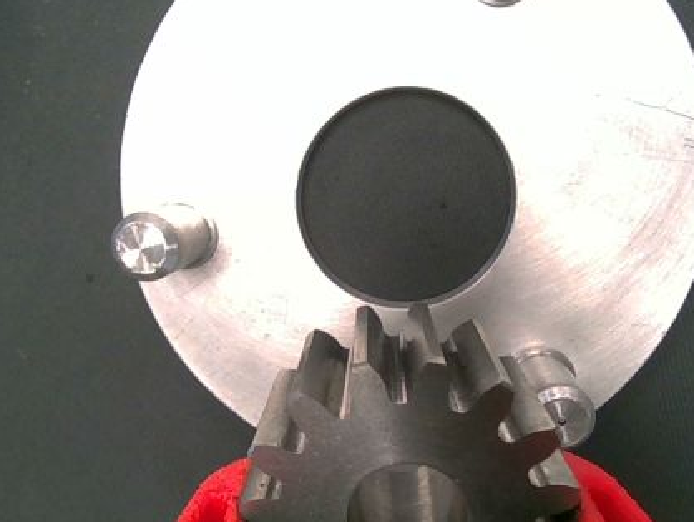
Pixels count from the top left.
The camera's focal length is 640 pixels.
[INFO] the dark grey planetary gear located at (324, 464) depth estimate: 7.5cm
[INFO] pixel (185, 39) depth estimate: 14.8cm
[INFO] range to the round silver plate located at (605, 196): 14.4cm
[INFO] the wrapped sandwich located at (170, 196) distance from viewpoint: wrapped sandwich not found
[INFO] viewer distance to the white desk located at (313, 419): not visible
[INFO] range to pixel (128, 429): 17.1cm
